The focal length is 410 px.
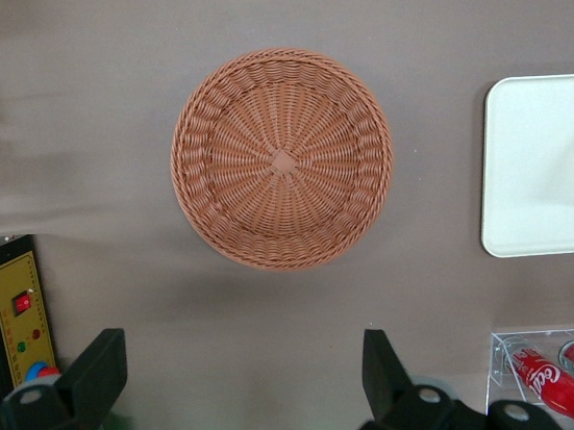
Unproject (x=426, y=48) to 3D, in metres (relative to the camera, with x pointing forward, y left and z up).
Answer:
(0.571, -0.198, 0.237)

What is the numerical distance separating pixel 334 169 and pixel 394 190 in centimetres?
9.9

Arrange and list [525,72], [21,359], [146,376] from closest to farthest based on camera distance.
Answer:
1. [21,359]
2. [525,72]
3. [146,376]

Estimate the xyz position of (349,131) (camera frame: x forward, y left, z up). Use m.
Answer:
(0.569, -0.088, 0.118)

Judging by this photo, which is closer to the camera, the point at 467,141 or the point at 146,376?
the point at 467,141

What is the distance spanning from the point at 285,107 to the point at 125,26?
0.25 metres

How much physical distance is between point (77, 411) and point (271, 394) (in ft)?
1.95

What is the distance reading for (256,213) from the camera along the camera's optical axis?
58.9cm

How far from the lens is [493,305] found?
25.57 inches

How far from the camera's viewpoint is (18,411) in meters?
0.10

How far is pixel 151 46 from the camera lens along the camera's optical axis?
0.55 m

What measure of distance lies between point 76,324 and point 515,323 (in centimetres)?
69.4

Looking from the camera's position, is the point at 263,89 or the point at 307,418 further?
the point at 307,418

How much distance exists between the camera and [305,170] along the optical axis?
58.1 centimetres

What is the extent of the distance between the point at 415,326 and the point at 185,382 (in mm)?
377

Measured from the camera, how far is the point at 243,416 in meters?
0.67

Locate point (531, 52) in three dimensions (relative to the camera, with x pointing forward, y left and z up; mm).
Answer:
(579, -351, 233)

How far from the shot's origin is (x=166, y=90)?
22.16 inches

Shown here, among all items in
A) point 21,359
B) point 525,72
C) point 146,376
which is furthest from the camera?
point 146,376

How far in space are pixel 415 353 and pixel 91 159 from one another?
1.911 feet

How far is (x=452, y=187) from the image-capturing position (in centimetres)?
61.0

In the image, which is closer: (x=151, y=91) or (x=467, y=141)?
(x=151, y=91)

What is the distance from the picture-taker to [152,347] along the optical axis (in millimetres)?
635
